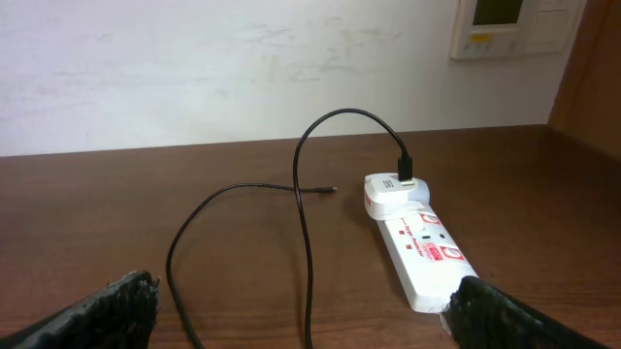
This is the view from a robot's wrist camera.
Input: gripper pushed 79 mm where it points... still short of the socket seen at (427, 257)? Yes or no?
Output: Yes.
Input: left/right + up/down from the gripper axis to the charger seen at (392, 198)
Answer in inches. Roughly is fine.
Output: right 4 and down 4
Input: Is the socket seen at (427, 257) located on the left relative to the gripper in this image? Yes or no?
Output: No.
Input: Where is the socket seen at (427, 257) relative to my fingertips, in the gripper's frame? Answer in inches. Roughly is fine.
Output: right 4, down 5 and forward 7
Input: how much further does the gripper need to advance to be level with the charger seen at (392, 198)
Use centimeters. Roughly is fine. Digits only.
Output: 23
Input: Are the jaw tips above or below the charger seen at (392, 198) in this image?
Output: Below.
